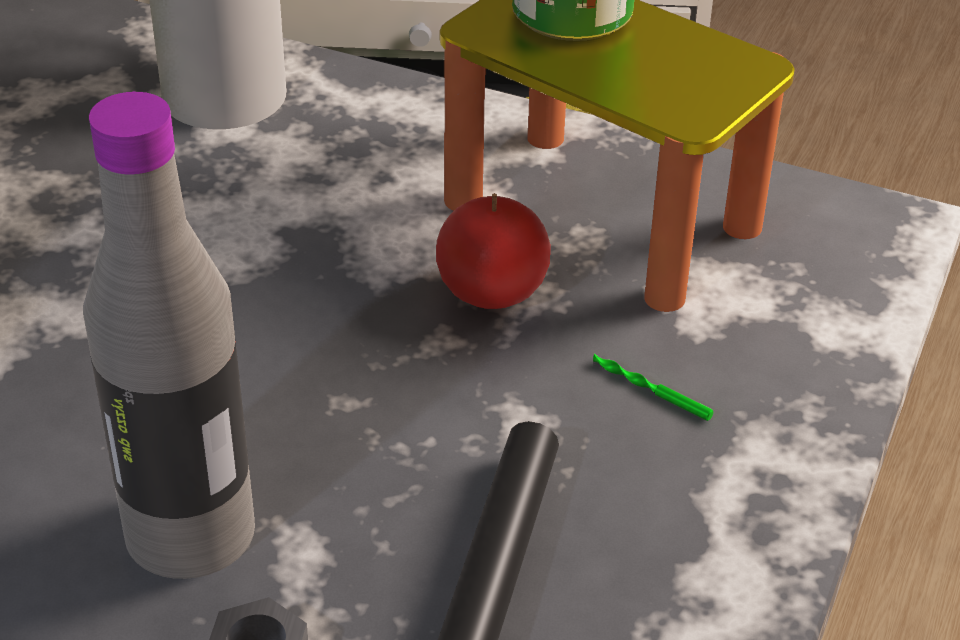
Q: Need depth of the spot at (526, 192) from the camera.
A: 0.985 metres
Q: How far is the spot at (561, 88) away from the bottle at (164, 356)?
A: 0.289 metres
Q: I want to know how far the bottle at (164, 356) is from the camera.
A: 0.675 metres
Q: What's the distance to the spot at (587, 127) from the camera position?
A: 1.036 metres
Q: Which is closer: the spot at (223, 611), the spot at (245, 363)?
A: the spot at (223, 611)
Q: Would you say the spot at (530, 522) sits under 0.32 metres away from the camera? (Y/N)
A: N
Q: Work out how far the spot at (561, 88) is from the camera's viewpoint.
A: 0.868 metres
Q: Give the depth of the spot at (335, 555) relative to the camera.
A: 0.774 metres
